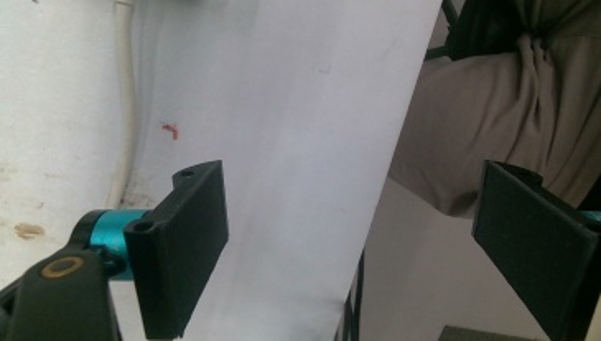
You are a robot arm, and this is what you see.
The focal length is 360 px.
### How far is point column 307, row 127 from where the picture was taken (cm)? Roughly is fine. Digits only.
23

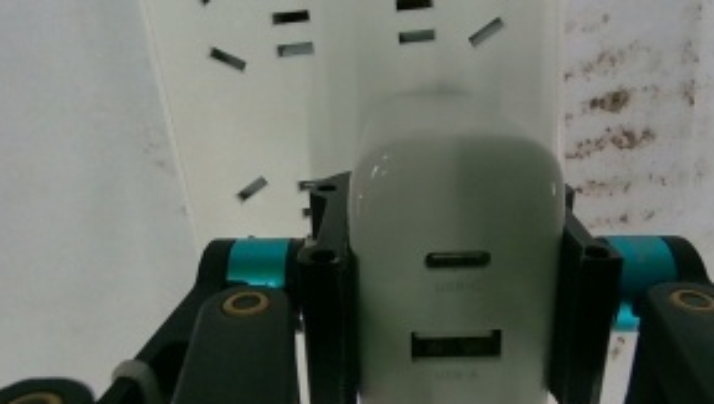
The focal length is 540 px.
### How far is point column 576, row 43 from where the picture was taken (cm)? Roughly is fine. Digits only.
14

